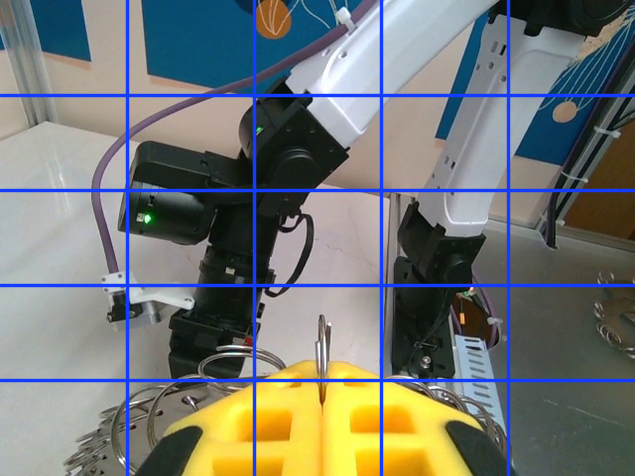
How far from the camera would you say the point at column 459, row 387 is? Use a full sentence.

From the viewpoint of this photo, the point at column 459, row 387 is 426 millimetres away.

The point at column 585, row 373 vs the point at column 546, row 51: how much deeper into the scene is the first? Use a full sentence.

Relative to the point at column 546, row 51, the point at column 585, row 373 is further back by 176 millimetres.

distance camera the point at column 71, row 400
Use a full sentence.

Relative to the camera, the point at column 71, row 400 sits at a depth of 349 millimetres.

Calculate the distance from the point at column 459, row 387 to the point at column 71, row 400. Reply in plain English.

Straight-line distance, the point at column 459, row 387 to the point at column 71, row 400: 387 millimetres.

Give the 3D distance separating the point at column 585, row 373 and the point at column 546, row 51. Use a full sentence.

Taking depth into account, the point at column 585, row 373 and the point at column 546, row 51 are 386 millimetres apart.

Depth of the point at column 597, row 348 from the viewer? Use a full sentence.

The estimated depth of the point at column 597, row 348 from the camera is 505 millimetres.

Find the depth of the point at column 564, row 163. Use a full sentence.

From where the picture was taken, the point at column 564, row 163 is about 675 millimetres away.

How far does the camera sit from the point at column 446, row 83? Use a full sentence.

The point at column 446, row 83 has a depth from the camera of 634 millimetres.

